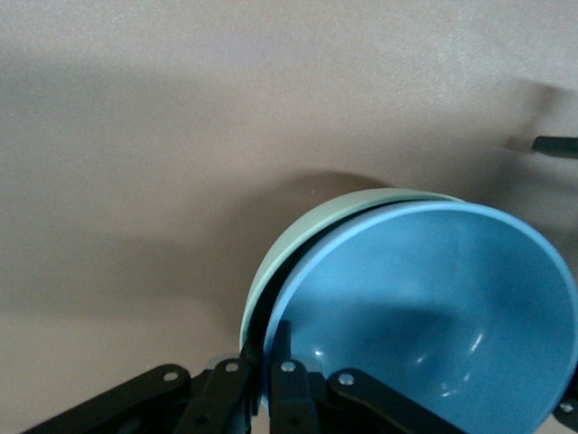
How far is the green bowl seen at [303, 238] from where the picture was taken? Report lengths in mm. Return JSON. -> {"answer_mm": 137}
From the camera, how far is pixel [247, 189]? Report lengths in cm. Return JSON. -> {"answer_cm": 18.9}
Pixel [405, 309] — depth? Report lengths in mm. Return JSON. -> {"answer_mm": 185}
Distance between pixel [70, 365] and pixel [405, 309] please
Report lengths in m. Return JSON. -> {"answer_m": 0.218}
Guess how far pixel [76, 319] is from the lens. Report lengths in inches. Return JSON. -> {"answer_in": 8.5}
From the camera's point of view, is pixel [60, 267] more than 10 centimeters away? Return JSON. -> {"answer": true}
